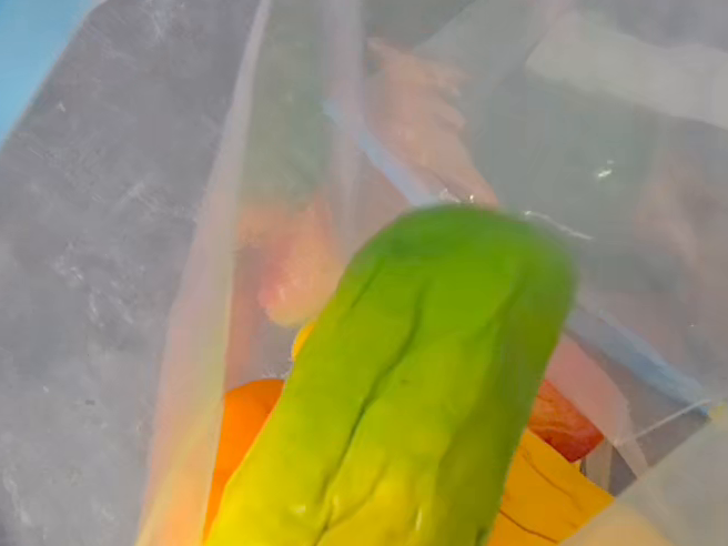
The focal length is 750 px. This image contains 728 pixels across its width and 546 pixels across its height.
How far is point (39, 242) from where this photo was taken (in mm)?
450

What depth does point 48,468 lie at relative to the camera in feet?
1.237

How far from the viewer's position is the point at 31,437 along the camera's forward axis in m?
0.387

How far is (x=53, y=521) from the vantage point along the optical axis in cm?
36.2

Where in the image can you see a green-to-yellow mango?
(378, 459)

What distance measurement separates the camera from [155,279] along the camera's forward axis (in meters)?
0.426

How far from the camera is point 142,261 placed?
433 mm

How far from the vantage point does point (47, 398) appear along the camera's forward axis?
396 millimetres

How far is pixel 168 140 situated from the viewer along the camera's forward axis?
47.6 cm
